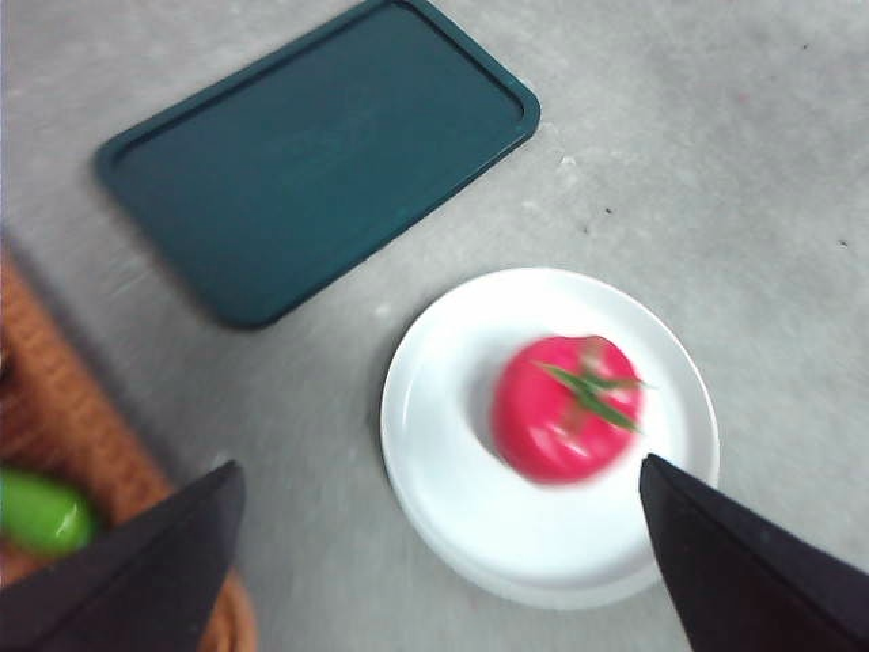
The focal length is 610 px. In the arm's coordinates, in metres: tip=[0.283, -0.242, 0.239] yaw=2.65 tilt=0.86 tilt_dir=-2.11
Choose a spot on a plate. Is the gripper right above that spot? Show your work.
Plate: pixel (568, 546)
Where the gripper would land: (423, 589)
Offset right in the image ≈ 0.076 m
Offset up in the image ≈ 0.020 m
Image right, in the arm's axes = (cos(yaw), sin(yaw)) = (cos(2.65), sin(2.65)) = (-0.882, 0.472)
Image up, in the arm's axes = (-sin(yaw), cos(yaw)) = (-0.472, -0.882)
Move = offset right × image right + offset up × image up = 0.076 × (-0.882, 0.472) + 0.020 × (-0.472, -0.882) = (-0.076, 0.018) m
Target = tip + move = (0.283, -0.242) + (-0.076, 0.018) = (0.207, -0.224) m
Distance to move = √((-0.076)² + 0.018²) = 0.078 m
Lined up (within 0.02 m)? 0.078 ≥ 0.02, so no
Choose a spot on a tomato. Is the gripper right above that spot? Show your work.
Tomato: pixel (568, 393)
Where the gripper would land: (423, 589)
Offset right in the image ≈ 0.067 m
Offset up in the image ≈ 0.080 m
Image right, in the arm's axes = (cos(yaw), sin(yaw)) = (cos(2.65), sin(2.65)) = (-0.882, 0.472)
Image up, in the arm's axes = (-sin(yaw), cos(yaw)) = (-0.472, -0.882)
Move = offset right × image right + offset up × image up = 0.067 × (-0.882, 0.472) + 0.080 × (-0.472, -0.882) = (-0.097, -0.039) m
Target = tip + move = (0.283, -0.242) + (-0.097, -0.039) = (0.186, -0.281) m
Distance to move = √((-0.097)² + (-0.039)²) = 0.105 m
Lined up (within 0.02 m)? 0.105 ≥ 0.02, so no
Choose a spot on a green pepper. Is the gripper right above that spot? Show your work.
Green pepper: pixel (46, 516)
Where the gripper would land: (423, 589)
Offset right in the image ≈ -0.167 m
Offset up in the image ≈ 0.023 m
Image right, in the arm's axes = (cos(yaw), sin(yaw)) = (cos(2.65), sin(2.65)) = (-0.882, 0.472)
Image up, in the arm's axes = (-sin(yaw), cos(yaw)) = (-0.472, -0.882)
Move = offset right × image right + offset up × image up = -0.167 × (-0.882, 0.472) + 0.023 × (-0.472, -0.882) = (0.136, -0.099) m
Target = tip + move = (0.283, -0.242) + (0.136, -0.099) = (0.419, -0.341) m
Distance to move = √(0.136² + (-0.099)²) = 0.168 m
Lined up (within 0.02 m)? 0.168 ≥ 0.02, so no
